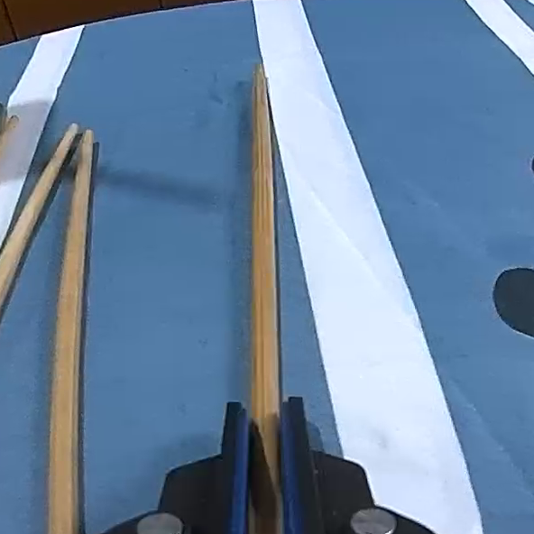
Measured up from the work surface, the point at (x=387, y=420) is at 0.0 centimetres.
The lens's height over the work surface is 12.2 centimetres.
